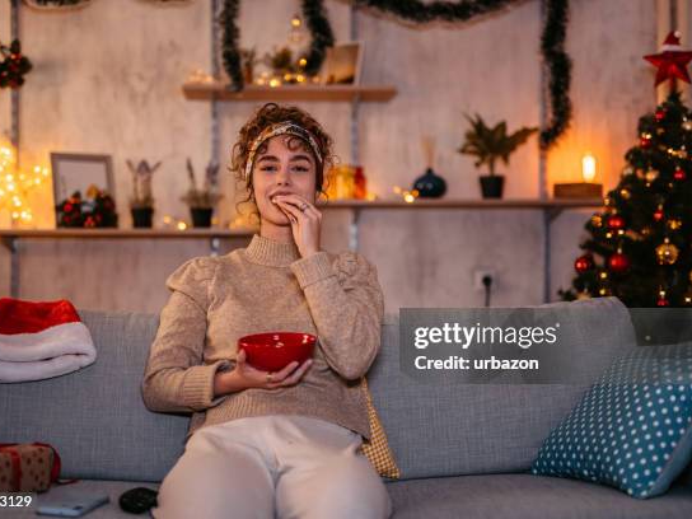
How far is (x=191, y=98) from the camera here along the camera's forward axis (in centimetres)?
427

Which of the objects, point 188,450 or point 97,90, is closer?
point 188,450

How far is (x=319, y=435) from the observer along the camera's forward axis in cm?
155

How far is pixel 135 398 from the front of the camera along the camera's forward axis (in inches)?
71.1

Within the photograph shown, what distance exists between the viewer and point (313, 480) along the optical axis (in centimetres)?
141

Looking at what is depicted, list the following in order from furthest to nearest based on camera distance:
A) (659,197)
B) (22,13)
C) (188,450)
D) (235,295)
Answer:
(22,13) > (659,197) > (235,295) > (188,450)

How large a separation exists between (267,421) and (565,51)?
3616 mm

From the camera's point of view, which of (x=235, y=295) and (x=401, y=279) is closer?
(x=235, y=295)

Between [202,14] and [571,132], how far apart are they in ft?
7.61

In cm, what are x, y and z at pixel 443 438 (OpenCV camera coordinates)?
(25, 45, 186)

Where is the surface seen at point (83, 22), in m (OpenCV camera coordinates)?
(-1.54, -1.39, 4.24)

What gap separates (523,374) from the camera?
1943 millimetres

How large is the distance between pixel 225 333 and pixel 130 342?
12.4 inches

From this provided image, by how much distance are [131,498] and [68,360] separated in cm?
44

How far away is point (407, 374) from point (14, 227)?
3140 mm

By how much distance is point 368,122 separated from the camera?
14.3ft

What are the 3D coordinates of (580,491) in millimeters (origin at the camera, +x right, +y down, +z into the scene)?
(515, 510, 1616)

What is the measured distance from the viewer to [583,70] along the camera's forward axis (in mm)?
4452

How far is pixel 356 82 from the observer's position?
13.3ft

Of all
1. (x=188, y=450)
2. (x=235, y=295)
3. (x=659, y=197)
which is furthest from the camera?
(x=659, y=197)

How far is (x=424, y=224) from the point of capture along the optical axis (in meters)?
4.42

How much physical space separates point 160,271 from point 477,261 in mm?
1904

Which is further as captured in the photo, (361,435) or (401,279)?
(401,279)
